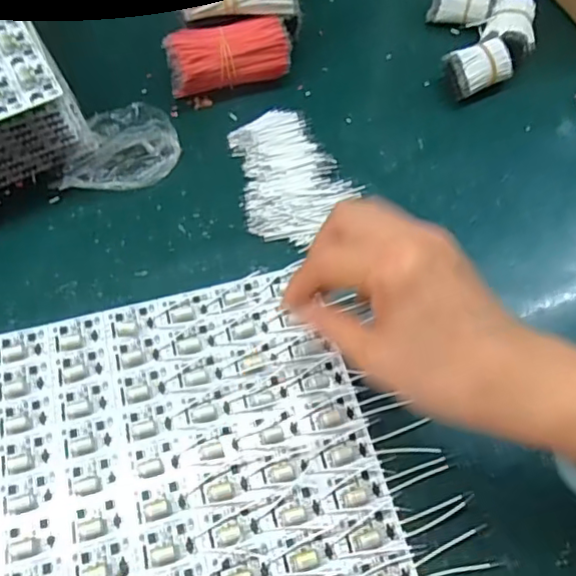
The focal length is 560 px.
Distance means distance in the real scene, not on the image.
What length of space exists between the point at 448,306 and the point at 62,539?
0.24m

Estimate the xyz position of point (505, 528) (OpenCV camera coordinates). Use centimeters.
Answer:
(12.1, 13.4, 31.0)

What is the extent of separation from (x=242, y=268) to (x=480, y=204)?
0.610 feet

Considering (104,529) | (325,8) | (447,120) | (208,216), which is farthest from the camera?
(325,8)

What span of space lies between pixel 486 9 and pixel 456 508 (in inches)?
16.38

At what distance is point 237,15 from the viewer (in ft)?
1.44

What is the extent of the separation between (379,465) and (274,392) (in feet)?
0.25

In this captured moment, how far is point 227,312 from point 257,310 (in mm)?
20

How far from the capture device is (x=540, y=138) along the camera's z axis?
0.45 metres

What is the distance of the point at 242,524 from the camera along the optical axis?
308 mm

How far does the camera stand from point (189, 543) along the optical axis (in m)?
0.30

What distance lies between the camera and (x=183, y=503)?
0.31 meters

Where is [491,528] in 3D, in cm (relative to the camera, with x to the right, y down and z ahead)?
(11.2, 13.3, 30.8)

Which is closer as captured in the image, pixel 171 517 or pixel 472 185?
pixel 171 517

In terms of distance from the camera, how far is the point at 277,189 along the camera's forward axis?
0.41 meters

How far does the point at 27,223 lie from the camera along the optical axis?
400 mm

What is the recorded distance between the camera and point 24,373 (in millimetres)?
349

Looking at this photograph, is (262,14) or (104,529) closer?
(104,529)

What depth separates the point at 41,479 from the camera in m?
0.32

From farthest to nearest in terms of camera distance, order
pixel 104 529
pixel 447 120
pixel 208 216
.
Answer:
pixel 447 120, pixel 208 216, pixel 104 529

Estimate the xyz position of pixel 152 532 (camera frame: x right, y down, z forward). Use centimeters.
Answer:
(-7.4, 13.4, 30.6)

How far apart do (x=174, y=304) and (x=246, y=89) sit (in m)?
0.20
